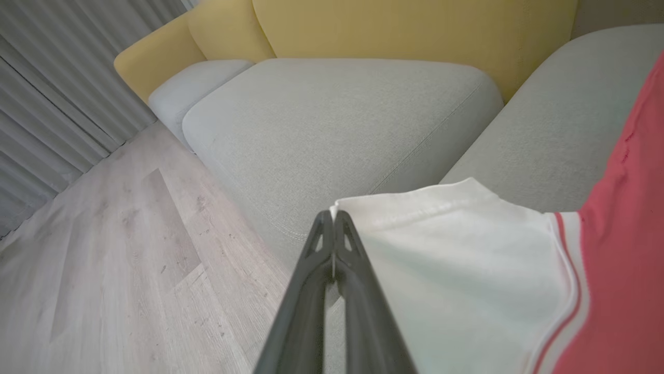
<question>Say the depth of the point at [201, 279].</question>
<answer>90.5 cm</answer>
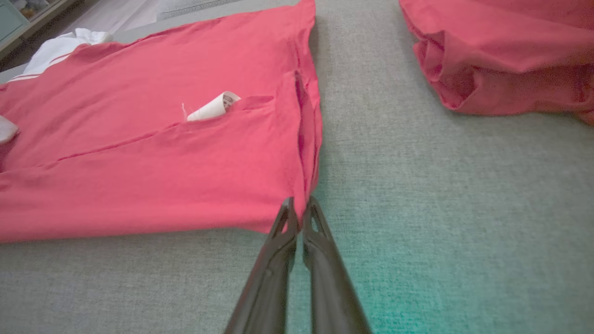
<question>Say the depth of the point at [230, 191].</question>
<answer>12.6 cm</answer>
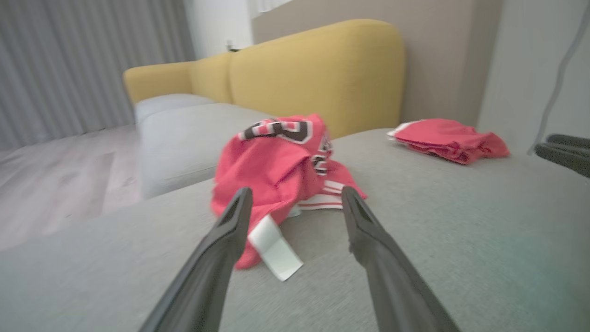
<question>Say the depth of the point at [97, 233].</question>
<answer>28.1 cm</answer>
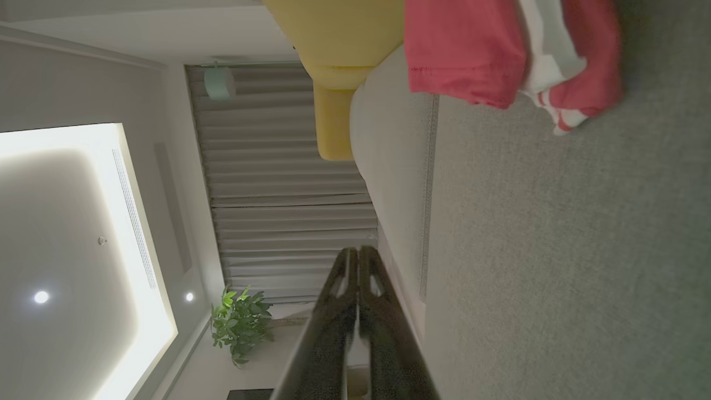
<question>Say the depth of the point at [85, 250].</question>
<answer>229.3 cm</answer>
